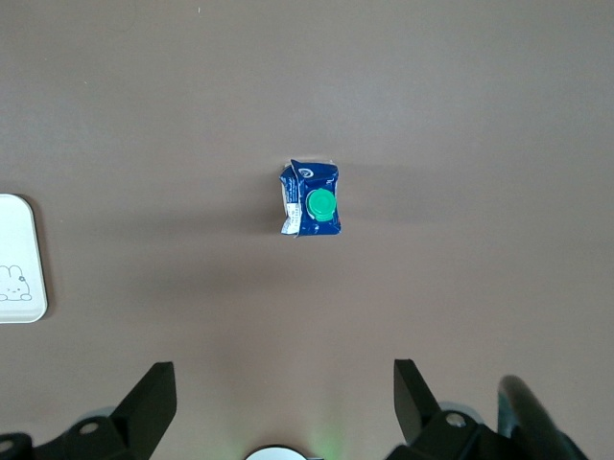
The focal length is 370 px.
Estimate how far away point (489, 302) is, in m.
0.638
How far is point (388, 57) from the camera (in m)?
0.555
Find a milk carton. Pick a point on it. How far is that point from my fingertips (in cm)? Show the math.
Where the fingertips would meet: pixel (284, 366), depth: about 16.4 cm
Milk carton: pixel (311, 198), depth: about 39.7 cm
Ahead = object depth - fingertip depth = 39.7 - 16.4 = 23.3 cm
Right of the fingertips: about 1.3 cm
Down from the fingertips: about -9.5 cm
Straight-line distance = sqrt(ahead^2 + right^2 + down^2) = sqrt(23.3^2 + 1.3^2 + (-9.5)^2) = 25.2 cm
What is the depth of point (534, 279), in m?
0.629
